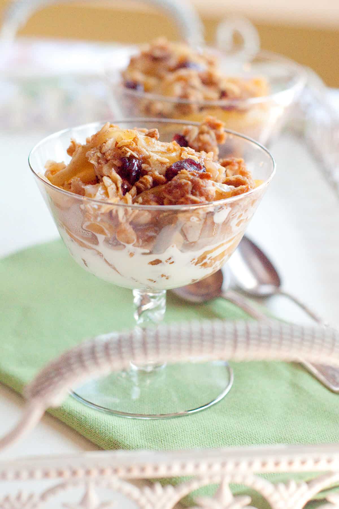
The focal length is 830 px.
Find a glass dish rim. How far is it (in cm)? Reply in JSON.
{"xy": [150, 206], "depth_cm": 31.4}
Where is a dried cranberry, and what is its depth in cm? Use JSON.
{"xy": [183, 166], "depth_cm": 33.8}
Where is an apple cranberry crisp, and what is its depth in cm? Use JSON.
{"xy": [152, 167], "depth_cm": 34.2}
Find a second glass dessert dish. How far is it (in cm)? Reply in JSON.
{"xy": [153, 233], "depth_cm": 32.3}
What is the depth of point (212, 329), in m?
0.264
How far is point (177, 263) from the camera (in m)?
0.338
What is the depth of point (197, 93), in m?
0.482
